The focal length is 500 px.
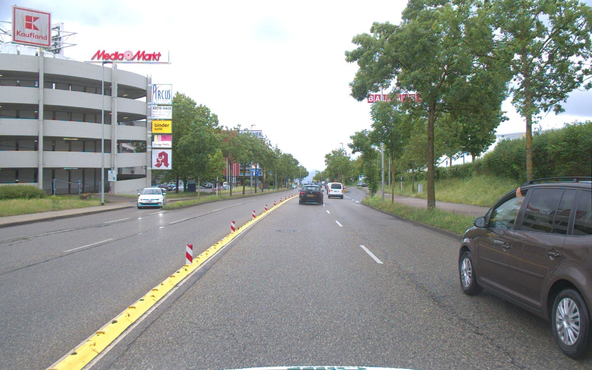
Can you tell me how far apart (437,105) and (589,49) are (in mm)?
9593

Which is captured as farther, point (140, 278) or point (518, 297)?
point (140, 278)

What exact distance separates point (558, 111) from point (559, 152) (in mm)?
14658

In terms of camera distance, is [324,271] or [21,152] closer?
[324,271]

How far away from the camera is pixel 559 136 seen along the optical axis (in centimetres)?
2742

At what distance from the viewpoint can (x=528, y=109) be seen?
1538 centimetres

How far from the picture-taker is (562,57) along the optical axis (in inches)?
577

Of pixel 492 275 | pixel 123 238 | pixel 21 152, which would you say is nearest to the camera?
pixel 492 275

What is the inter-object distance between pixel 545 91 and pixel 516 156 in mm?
22623

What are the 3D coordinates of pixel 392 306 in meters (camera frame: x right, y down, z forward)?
(1.19, 1.54, 6.45)

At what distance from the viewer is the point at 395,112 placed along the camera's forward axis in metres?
30.9

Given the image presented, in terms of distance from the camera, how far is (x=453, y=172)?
178ft

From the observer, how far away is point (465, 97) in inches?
902

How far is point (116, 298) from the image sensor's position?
21.9 feet

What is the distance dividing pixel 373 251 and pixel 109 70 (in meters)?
48.1

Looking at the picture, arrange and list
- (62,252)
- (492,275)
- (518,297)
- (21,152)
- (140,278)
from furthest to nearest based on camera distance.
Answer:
(21,152), (62,252), (140,278), (492,275), (518,297)

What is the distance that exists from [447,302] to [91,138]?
2045 inches

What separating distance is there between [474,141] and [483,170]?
24.4ft

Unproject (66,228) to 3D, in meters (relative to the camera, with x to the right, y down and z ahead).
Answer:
(-9.39, 1.75, 19.93)

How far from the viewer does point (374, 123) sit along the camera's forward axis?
1262 inches

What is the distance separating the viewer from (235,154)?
61.7 m

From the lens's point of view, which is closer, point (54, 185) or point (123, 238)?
point (123, 238)

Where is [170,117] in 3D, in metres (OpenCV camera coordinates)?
(-15.75, -7.43, 60.11)
